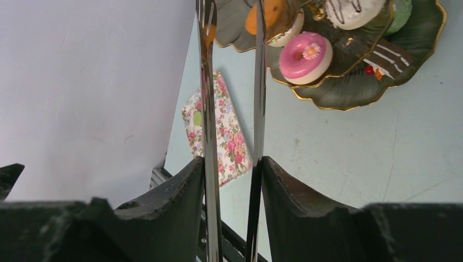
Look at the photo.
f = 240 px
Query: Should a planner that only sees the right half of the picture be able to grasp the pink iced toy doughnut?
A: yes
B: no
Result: A
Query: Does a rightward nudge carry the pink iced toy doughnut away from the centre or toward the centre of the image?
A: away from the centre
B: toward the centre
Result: A
